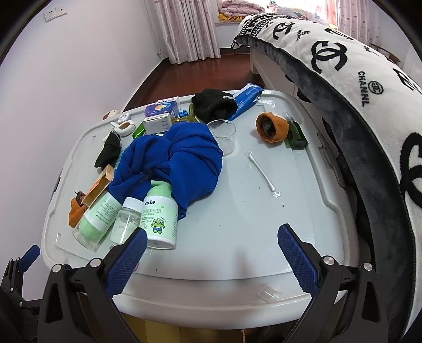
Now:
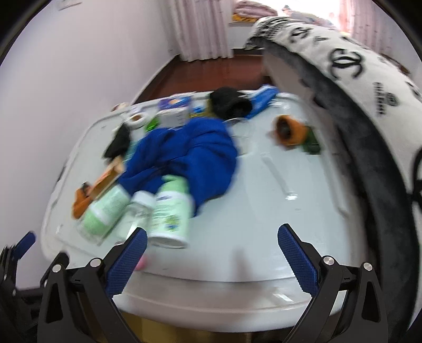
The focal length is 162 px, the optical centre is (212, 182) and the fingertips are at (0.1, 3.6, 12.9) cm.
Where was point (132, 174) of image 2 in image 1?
[120, 181]
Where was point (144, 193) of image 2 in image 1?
[133, 198]
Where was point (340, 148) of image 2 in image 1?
[327, 142]
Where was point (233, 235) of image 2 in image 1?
[221, 235]
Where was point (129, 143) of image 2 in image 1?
[120, 150]
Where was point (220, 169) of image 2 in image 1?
[203, 171]
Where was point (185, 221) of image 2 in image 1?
[170, 223]
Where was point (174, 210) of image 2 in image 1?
[159, 213]
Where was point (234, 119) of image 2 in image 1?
[218, 120]
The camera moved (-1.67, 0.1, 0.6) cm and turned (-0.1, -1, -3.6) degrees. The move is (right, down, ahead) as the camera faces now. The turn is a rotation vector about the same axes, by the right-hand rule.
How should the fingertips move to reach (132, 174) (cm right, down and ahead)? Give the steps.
Same point in image 1: (120, 181)
Lens distortion: too large to triangulate
Estimated depth ~ 19.6 cm
Right of the camera ~ -10.6 cm
Down from the camera ~ -1.1 cm
Offset = (right, down, depth) - fingertips = (-10.6, -1.1, 19.6) - (0.1, 3.6, 12.9) = (-10.7, -4.7, 6.7) cm
Would the fingertips close on that exact spot? no
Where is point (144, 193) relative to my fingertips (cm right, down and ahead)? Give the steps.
Same point in image 1: (133, 198)
Lens distortion: small
Corrected for the turn = (133, 198) rotated by (0.1, 1, 3.6) degrees = (136, 193)
Shift in x = 136 - 144 = -8 px, too small to triangulate
Estimated depth ~ 19.6 cm
Right of the camera ~ -8.8 cm
Down from the camera ~ 1.4 cm
Offset = (right, down, depth) - fingertips = (-8.8, 1.4, 19.6) - (0.1, 3.6, 12.9) = (-8.9, -2.2, 6.7) cm
Would the fingertips close on that exact spot? no
